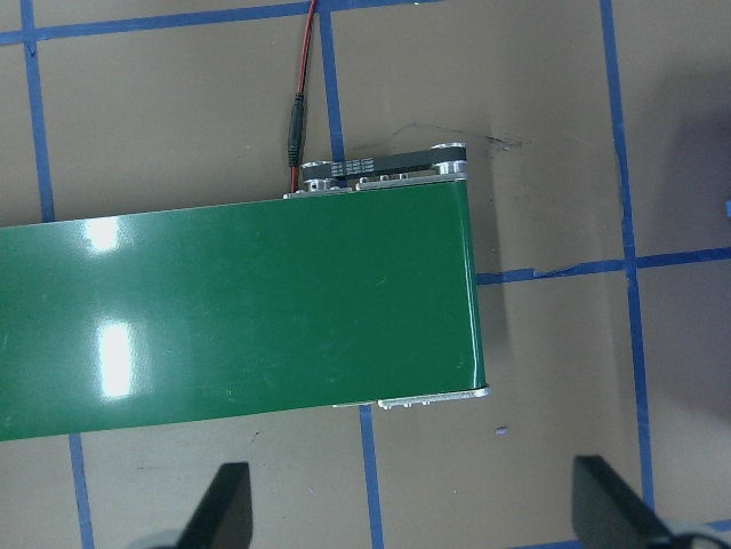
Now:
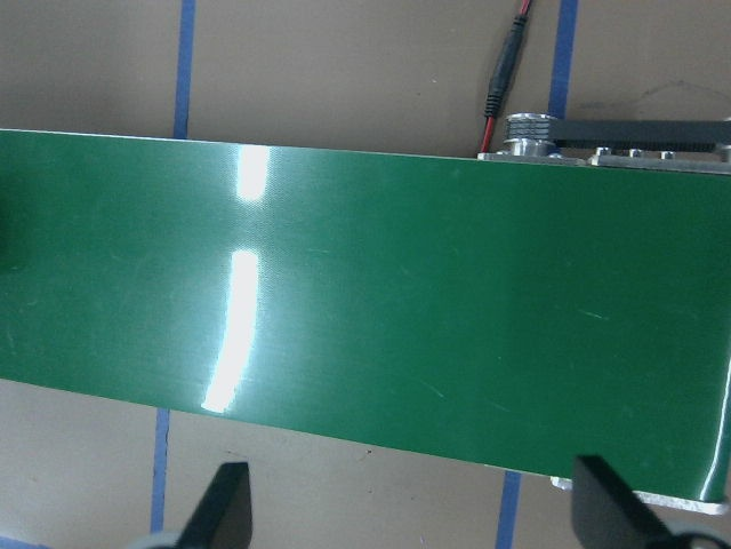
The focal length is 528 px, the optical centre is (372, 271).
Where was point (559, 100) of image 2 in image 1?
[338, 147]
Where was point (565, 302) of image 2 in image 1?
[360, 282]
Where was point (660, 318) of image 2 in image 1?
[420, 280]
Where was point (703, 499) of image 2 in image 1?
[475, 387]
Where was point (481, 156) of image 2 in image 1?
[285, 196]
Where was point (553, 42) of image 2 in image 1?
[325, 108]
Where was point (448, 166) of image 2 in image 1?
[263, 207]
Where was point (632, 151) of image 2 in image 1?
[381, 177]
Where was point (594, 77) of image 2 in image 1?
[358, 128]
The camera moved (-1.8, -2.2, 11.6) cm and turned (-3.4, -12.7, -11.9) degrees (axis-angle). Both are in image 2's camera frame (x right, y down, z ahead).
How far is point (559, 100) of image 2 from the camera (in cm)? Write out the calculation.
Match in image 1: (338, 147)
Lens distortion: small
Corrected for the turn = (338, 147) rotated by (3.4, 12.7, 11.9) degrees = (486, 119)
Shift in x = 486 - 559 = -73 px
Pixels from centre = 486 - 372 = 114 px
Depth = (focal length * move right - pixels from centre * move ahead) / shift = (528 * (-1.8) - 114 * 11.6) / (-73) = (-950.4 - 1322.4) / (-73) = -2272.8 / (-73) = 31.1 cm
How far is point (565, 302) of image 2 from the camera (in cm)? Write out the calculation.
Match in image 1: (360, 282)
Lens distortion: small
Corrected for the turn = (360, 282) rotated by (3.4, 12.7, 11.9) degrees = (479, 260)
Shift in x = 479 - 565 = -86 px
Pixels from centre = 479 - 372 = 107 px
Depth = (focal length * move right - pixels from centre * move ahead) / shift = (528 * (-1.8) - 107 * 11.6) / (-86) = (-950.4 - 1241.2) / (-86) = -2191.6 / (-86) = 25.5 cm
